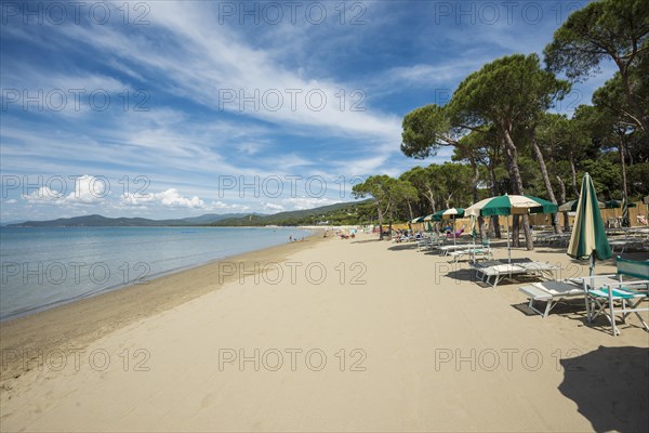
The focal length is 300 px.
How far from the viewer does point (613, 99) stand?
13773 mm

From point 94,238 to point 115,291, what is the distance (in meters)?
56.7

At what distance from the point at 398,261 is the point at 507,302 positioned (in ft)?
24.3

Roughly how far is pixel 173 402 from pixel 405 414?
2.53 meters

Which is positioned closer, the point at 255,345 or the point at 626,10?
the point at 255,345

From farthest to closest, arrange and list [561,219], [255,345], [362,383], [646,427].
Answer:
[561,219], [255,345], [362,383], [646,427]

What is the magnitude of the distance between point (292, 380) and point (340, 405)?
77 cm

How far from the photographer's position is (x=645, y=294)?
4.26 metres

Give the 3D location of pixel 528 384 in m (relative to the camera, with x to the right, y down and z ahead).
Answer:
(2.13, 1.75, 3.17)

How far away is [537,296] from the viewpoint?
199 inches

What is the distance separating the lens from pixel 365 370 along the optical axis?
3742mm

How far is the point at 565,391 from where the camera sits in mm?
2994

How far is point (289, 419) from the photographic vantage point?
293 cm

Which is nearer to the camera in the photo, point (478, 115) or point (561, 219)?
point (478, 115)

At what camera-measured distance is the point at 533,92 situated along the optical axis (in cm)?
1256

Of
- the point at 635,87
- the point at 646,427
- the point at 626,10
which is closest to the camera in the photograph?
the point at 646,427

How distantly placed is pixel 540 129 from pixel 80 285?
2909 centimetres

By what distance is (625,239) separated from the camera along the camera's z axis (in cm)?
1155

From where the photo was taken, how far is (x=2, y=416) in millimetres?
3543

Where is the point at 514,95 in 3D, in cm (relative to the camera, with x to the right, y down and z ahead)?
(786, -499, 1259)

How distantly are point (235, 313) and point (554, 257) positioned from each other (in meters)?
11.0

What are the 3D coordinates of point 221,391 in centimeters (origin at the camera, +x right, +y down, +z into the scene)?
(-121, 204, 355)

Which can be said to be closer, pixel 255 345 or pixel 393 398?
pixel 393 398
